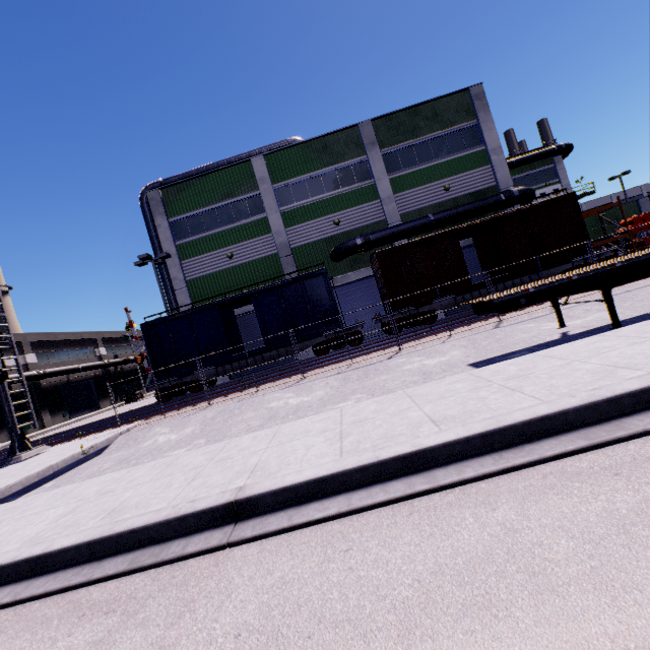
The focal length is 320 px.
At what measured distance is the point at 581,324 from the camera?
9.77 m

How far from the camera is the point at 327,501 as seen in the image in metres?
3.43

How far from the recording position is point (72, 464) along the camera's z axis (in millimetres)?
11594

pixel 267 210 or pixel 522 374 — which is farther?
pixel 267 210

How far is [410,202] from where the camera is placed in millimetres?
22938

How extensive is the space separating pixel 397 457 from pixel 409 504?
0.53 m

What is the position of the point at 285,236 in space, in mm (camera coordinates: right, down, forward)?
(-2786, -6332, 23156)

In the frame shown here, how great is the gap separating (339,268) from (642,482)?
21.4m

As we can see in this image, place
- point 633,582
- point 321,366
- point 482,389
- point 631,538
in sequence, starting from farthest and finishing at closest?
1. point 321,366
2. point 482,389
3. point 631,538
4. point 633,582

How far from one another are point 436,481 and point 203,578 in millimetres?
2304

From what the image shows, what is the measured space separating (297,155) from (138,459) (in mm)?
21564

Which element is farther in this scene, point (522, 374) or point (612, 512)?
point (522, 374)

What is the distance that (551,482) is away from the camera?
2.79m

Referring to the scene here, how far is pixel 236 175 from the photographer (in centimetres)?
2356

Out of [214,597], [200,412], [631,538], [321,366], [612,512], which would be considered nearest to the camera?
[631,538]

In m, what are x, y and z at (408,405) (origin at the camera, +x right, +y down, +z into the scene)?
(1.35, 1.30, 5.23)

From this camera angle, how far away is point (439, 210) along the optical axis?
899 inches

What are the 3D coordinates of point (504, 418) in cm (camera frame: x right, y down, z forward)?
(200, 105, 363)

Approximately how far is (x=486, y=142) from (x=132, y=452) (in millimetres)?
26996

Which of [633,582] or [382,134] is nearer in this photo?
[633,582]

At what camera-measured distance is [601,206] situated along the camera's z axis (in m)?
22.0

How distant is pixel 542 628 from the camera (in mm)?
1688

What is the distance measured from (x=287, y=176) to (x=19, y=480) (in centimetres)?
2158
